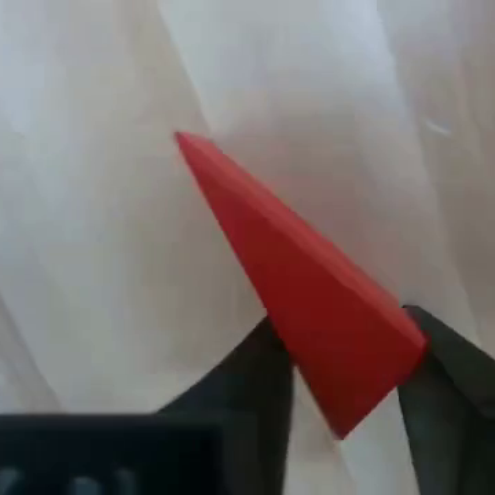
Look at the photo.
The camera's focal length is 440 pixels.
- Please report the distance between the lens and the red block. In inches, please. Answer in JSON.
- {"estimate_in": 3.3}
